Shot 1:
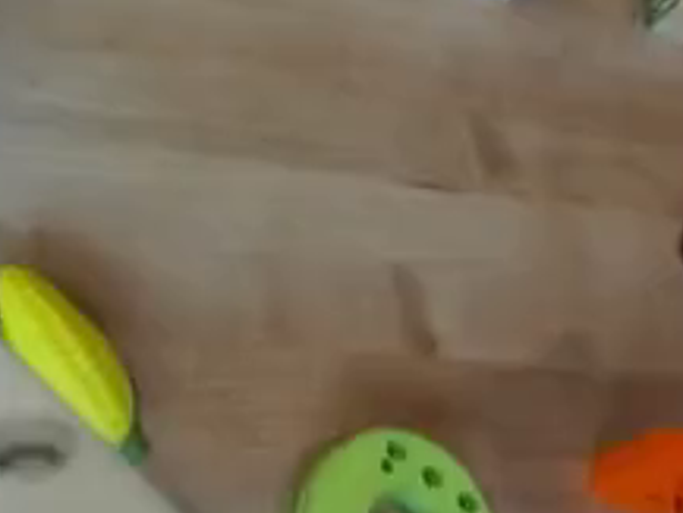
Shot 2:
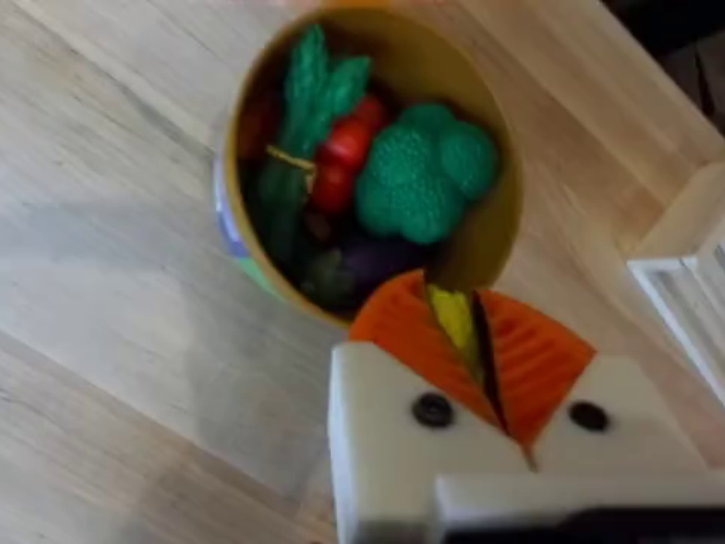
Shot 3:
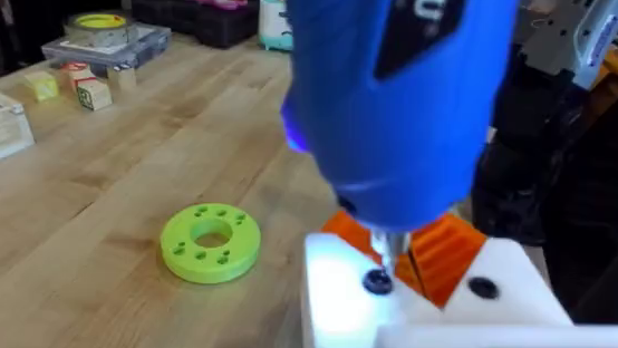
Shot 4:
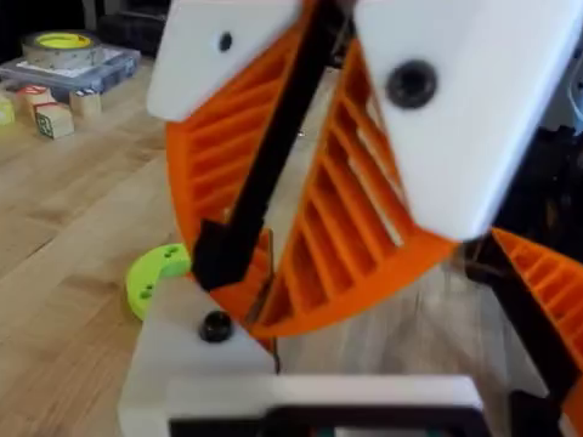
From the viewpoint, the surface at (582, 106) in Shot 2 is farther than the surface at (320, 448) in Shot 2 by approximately 0.091 m.
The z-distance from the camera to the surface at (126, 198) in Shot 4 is 0.470 m.
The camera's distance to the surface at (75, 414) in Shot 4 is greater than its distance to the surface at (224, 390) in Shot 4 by 0.186 m.
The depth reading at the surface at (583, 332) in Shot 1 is 0.607 m.
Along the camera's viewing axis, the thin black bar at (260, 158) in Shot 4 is 0.145 m out.
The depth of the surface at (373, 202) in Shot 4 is 0.121 m.
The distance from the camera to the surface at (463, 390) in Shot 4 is 0.085 m.
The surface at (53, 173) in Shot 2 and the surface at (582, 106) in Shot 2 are 0.353 m apart.
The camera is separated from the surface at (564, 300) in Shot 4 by 0.192 m.
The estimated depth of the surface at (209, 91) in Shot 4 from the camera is 0.148 m.
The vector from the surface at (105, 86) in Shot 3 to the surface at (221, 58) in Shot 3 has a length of 0.266 m.
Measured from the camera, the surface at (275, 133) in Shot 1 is 0.565 m away.
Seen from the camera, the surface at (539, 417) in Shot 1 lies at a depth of 0.574 m.
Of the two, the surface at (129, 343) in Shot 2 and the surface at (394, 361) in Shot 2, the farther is the surface at (129, 343) in Shot 2.
